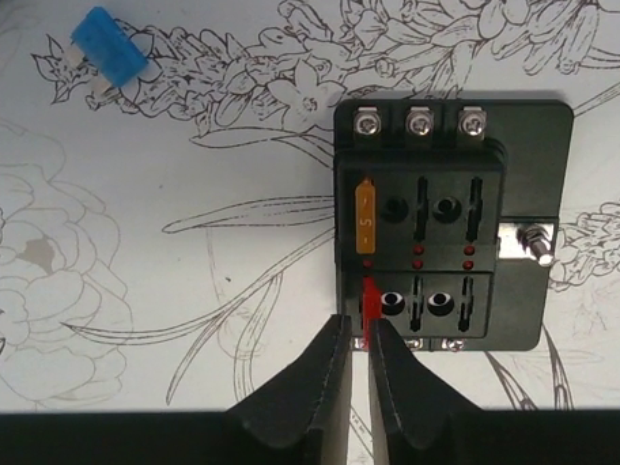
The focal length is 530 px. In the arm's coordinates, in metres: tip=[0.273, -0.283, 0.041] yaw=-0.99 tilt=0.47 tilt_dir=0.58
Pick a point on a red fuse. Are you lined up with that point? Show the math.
Red fuse: pixel (370, 291)
Going straight down, the gripper lands at: (343, 303)
Error right in the picture ≈ 0.009 m
Error up in the picture ≈ 0.006 m
Picture right, in the arm's axes = (cos(yaw), sin(yaw)) = (cos(-0.99), sin(-0.99)) = (0.549, -0.836)
Picture up, in the arm's axes = (-sin(yaw), cos(yaw)) = (0.836, 0.549)
Move = error right × picture right + error up × picture up = 0.009 × (0.549, -0.836) + 0.006 × (0.836, 0.549) = (0.010, -0.004) m
Goal = tip + move = (0.273, -0.283) + (0.010, -0.004) = (0.283, -0.287) m
Distance to move = √(0.010² + (-0.004)²) = 0.011 m
Lined up (within 0.02 m)? 0.011 < 0.02, so yes
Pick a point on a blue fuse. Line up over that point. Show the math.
Blue fuse: pixel (101, 42)
Going straight down, the gripper lands at: (343, 303)
Error right in the picture ≈ -0.068 m
Error up in the picture ≈ 0.075 m
Picture right, in the arm's axes = (cos(yaw), sin(yaw)) = (cos(-0.99), sin(-0.99)) = (0.549, -0.836)
Picture up, in the arm's axes = (-sin(yaw), cos(yaw)) = (0.836, 0.549)
Move = error right × picture right + error up × picture up = -0.068 × (0.549, -0.836) + 0.075 × (0.836, 0.549) = (0.025, 0.098) m
Goal = tip + move = (0.273, -0.283) + (0.025, 0.098) = (0.298, -0.185) m
Distance to move = √(0.025² + 0.098²) = 0.101 m
Lined up already (within 0.02 m)? 0.101 ≥ 0.02, so no
